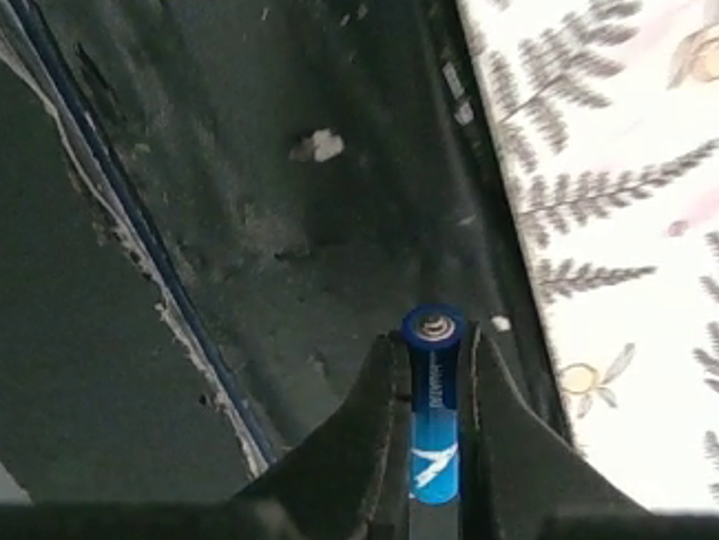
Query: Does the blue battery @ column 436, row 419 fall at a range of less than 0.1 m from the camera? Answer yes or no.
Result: No
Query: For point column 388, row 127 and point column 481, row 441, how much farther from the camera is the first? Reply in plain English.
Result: The front-to-back separation from point column 481, row 441 back to point column 388, row 127 is 0.054 m.
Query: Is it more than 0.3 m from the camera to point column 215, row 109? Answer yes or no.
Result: No
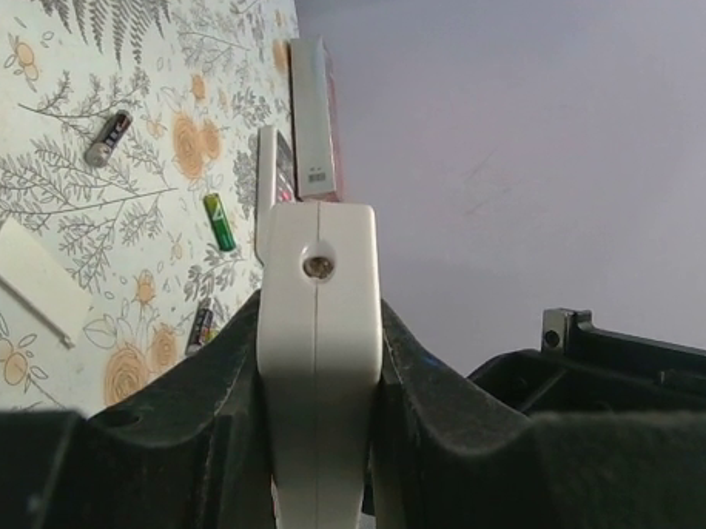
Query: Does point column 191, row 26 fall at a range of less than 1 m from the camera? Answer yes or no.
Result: Yes
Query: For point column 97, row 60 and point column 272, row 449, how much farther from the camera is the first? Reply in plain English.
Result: The front-to-back separation from point column 272, row 449 back to point column 97, row 60 is 0.190 m.
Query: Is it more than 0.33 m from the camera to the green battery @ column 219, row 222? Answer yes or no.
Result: Yes
